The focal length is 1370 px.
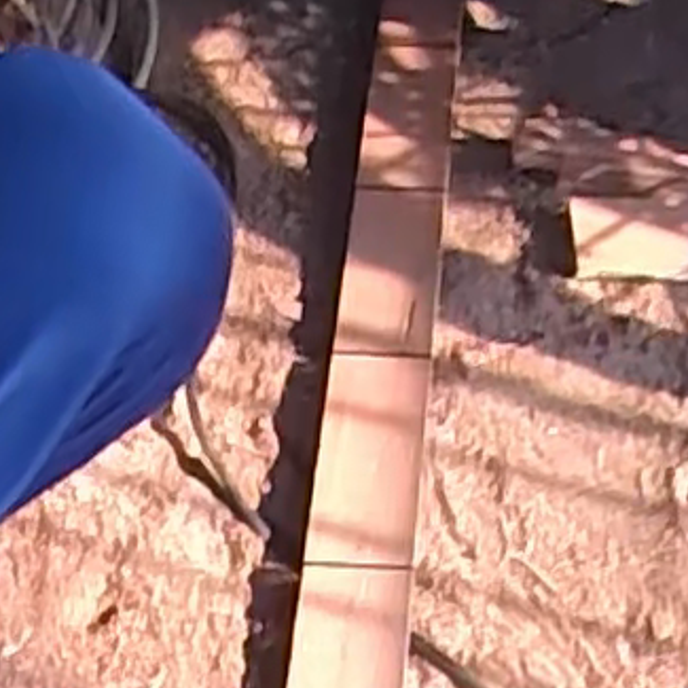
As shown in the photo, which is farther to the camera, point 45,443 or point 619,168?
point 619,168

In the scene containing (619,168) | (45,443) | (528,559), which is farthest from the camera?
(619,168)

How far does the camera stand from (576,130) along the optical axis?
2.685ft

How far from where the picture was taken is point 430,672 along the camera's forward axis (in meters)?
0.637

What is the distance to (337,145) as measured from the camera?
2.780ft

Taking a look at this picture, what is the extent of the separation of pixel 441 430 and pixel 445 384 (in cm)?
2.9

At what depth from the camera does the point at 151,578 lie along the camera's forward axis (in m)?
0.662

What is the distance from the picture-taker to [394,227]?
0.789 metres

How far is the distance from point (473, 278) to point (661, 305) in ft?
0.344

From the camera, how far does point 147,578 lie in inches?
26.08

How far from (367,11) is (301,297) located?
23.2cm

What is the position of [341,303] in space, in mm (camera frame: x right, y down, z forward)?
(-1, -22, 751)

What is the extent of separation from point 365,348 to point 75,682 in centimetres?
23.1

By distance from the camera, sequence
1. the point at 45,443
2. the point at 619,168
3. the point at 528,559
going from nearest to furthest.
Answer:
the point at 45,443 < the point at 528,559 < the point at 619,168

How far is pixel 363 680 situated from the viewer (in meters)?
0.617

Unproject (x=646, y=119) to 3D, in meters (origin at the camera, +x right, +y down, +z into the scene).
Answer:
(0.186, -0.137, 0.852)

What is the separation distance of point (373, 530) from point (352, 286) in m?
0.159

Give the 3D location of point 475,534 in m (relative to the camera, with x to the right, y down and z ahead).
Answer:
(0.066, 0.095, 0.682)

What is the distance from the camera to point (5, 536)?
68.1 centimetres

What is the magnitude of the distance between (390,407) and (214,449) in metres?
0.095

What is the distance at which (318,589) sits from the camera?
0.646 metres
